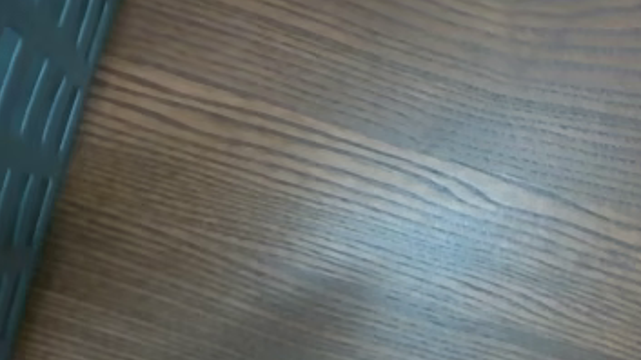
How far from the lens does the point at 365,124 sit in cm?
29.4

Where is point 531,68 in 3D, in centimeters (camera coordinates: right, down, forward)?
(10.8, -5.7, 29.9)

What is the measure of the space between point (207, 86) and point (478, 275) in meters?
0.161

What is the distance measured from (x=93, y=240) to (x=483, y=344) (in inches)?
7.67

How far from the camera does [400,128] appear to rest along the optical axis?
0.294 metres

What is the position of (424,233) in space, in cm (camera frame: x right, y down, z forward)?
(5.2, 2.7, 28.9)

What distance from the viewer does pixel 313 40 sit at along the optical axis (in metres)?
0.297

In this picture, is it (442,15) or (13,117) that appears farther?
(442,15)

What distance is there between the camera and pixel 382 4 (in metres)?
0.300

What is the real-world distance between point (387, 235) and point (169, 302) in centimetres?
10.9

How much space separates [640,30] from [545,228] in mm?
116

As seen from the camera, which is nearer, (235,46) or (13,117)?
(13,117)

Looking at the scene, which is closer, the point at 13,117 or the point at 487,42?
the point at 13,117

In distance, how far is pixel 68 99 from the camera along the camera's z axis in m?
0.238

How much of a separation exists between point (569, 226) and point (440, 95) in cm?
9.4

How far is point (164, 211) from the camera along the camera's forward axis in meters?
0.287

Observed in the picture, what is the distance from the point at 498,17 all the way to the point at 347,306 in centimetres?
16.4

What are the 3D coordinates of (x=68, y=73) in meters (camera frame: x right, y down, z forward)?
(-0.091, -0.038, 0.229)

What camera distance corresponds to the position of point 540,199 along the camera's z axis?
29.2 cm

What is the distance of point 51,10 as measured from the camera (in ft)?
0.638

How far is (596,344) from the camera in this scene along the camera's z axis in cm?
28.4
